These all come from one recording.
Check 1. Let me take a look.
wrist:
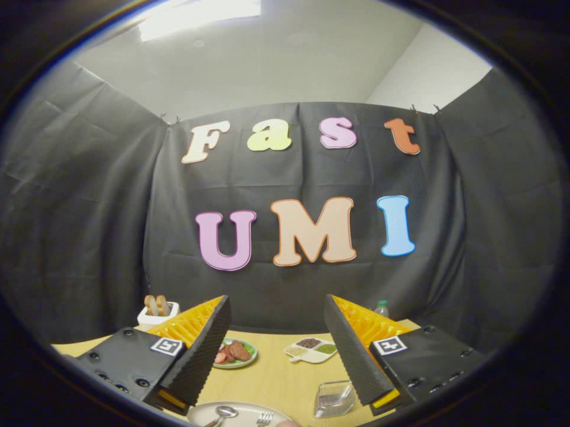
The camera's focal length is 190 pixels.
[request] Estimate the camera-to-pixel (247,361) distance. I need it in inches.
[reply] 16.7
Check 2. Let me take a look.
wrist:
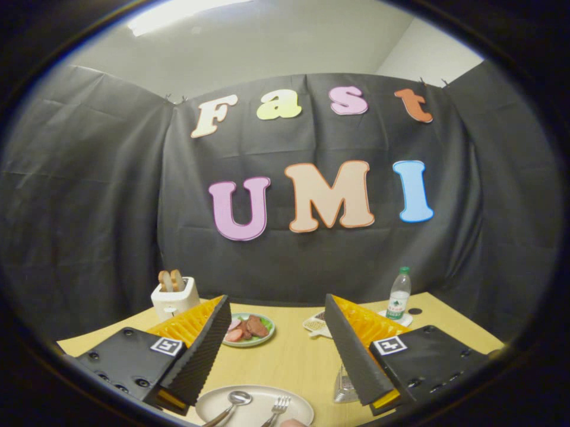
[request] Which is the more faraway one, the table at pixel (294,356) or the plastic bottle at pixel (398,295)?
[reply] plastic bottle
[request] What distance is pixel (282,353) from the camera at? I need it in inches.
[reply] 15.7
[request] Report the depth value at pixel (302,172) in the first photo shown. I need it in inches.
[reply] 32.9
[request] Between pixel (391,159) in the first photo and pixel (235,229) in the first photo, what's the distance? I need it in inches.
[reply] 31.8
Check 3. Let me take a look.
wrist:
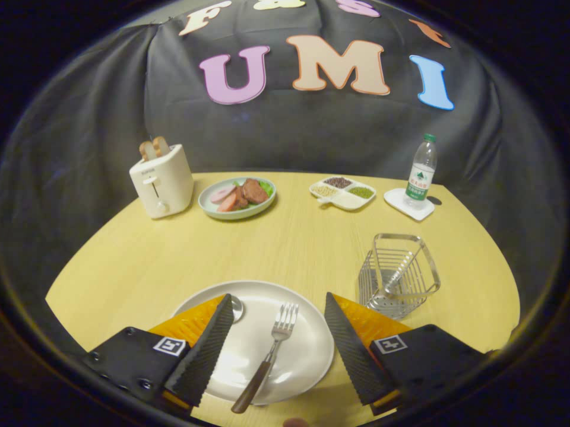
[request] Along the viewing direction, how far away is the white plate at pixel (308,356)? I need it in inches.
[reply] 6.9
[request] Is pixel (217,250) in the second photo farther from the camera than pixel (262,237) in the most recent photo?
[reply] yes
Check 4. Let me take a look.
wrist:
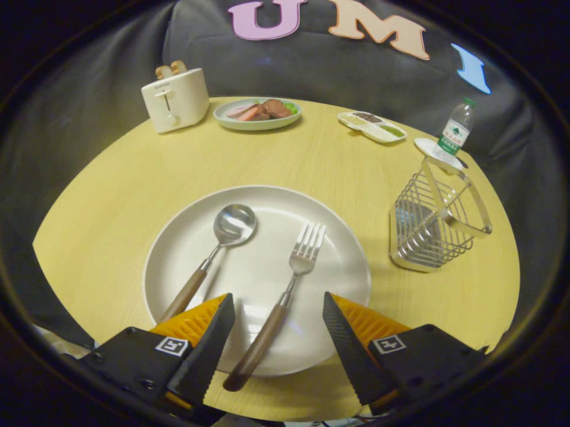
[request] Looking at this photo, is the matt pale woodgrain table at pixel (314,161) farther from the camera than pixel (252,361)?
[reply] yes
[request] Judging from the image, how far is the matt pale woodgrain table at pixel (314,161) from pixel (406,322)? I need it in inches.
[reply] 12.2
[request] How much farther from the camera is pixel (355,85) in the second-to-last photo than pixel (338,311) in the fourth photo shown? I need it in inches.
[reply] 14.5
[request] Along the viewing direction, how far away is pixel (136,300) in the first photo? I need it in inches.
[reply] 29.1
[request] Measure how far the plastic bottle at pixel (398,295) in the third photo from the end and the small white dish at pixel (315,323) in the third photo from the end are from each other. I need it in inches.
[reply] 11.2
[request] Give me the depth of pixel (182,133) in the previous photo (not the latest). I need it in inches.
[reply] 27.7
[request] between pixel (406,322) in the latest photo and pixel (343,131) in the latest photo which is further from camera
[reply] pixel (343,131) in the latest photo
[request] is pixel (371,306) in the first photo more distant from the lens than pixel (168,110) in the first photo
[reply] no
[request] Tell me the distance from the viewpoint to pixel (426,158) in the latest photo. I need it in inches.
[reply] 6.5
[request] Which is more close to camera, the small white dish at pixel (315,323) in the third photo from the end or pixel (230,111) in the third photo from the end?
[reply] small white dish at pixel (315,323) in the third photo from the end
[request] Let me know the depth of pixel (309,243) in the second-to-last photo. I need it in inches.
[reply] 14.8
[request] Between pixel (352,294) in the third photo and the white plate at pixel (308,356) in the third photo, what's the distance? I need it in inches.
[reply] 5.2
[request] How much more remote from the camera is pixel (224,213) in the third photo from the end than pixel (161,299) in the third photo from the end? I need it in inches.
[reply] 15.7
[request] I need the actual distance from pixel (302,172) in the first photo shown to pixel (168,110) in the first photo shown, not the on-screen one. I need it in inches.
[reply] 66.8
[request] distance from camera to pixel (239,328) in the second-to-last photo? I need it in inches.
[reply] 8.5
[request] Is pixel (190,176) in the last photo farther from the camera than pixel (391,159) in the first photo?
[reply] no
